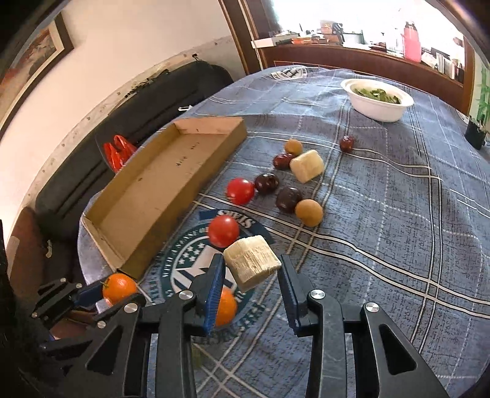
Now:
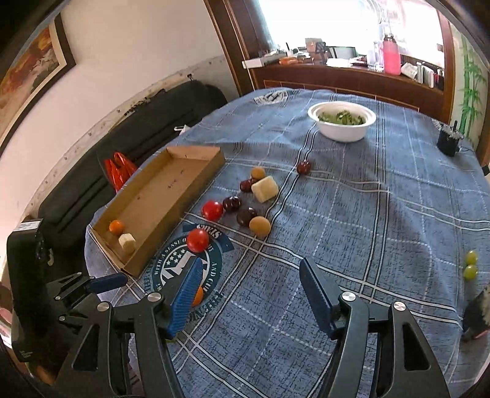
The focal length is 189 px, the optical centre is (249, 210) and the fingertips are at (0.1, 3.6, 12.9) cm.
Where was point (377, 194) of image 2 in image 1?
[428, 180]
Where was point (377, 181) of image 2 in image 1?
[426, 165]
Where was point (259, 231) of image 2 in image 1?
[308, 219]
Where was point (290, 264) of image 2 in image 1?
[354, 262]
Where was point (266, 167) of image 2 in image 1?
[302, 141]
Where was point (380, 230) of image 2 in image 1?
[436, 221]
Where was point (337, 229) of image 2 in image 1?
[396, 218]
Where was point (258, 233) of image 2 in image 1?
[306, 221]
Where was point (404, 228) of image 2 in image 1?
[458, 219]
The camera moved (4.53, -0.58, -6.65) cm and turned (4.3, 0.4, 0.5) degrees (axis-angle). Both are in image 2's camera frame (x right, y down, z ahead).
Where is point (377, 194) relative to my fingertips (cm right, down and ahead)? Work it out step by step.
Match in image 1: (428, 180)
Lens distortion: too large to triangulate
Depth ≈ 23.2 cm
Right of the camera ≈ 18.8 cm
Down from the camera ≈ -2.3 cm
Offset = (right, down, depth) - fingertips = (18.8, -2.3, 23.2) - (0.1, 3.6, 12.9) = (18.7, -5.9, 10.3) cm
Between the fingers? no
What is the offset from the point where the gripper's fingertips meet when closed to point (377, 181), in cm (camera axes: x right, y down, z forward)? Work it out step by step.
Match in image 1: (426, 165)
Lens distortion: too large to triangulate
Depth ≈ 23.8 cm
Right of the camera ≈ 19.6 cm
Down from the camera ≈ -4.5 cm
Offset = (right, down, depth) - fingertips = (19.6, -4.5, 23.8) - (0.1, 3.6, 12.9) = (19.5, -8.1, 10.9) cm
Between the fingers? no
